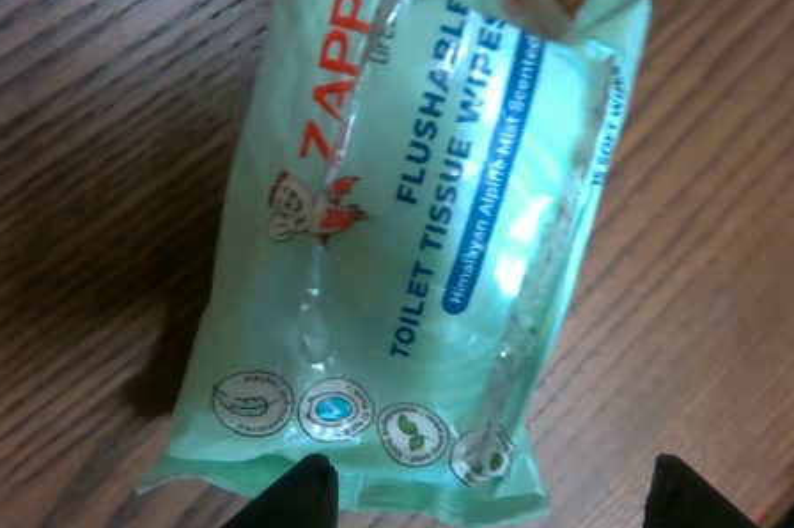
In gripper coordinates, the offset from the fingertips to the pale green packet seen at (417,178) is 1.0 centimetres to the left, 4.7 centimetres up and 2.0 centimetres forward.
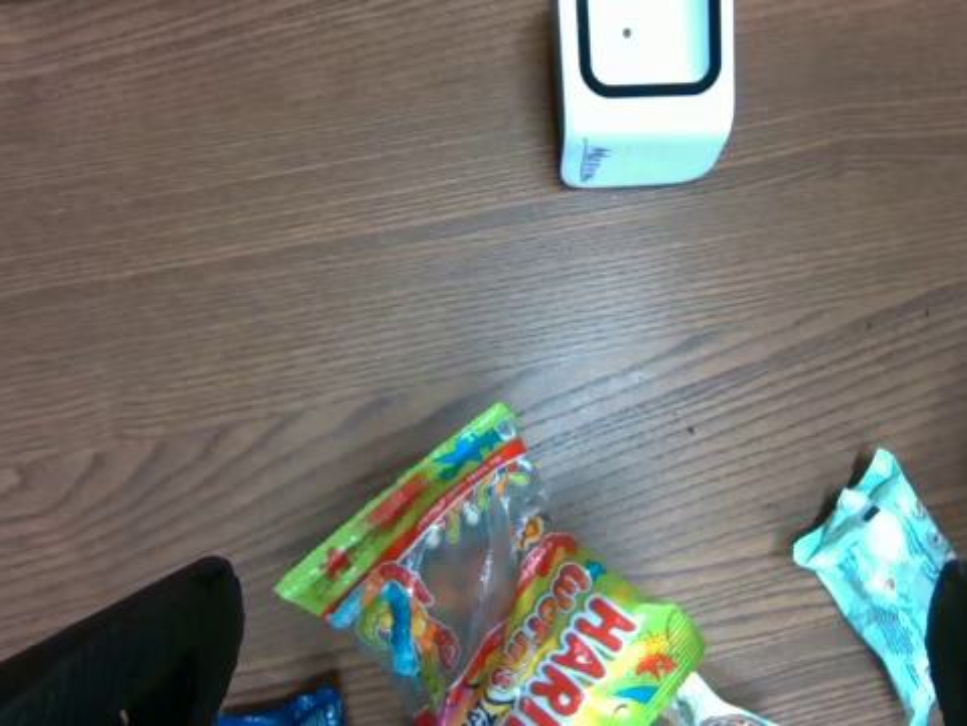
In gripper coordinates, the offset from the fingertips to the Haribo bag seen at (518,638) is 2.5 centimetres to the left, 16.8 centimetres down and 14.0 centimetres forward.
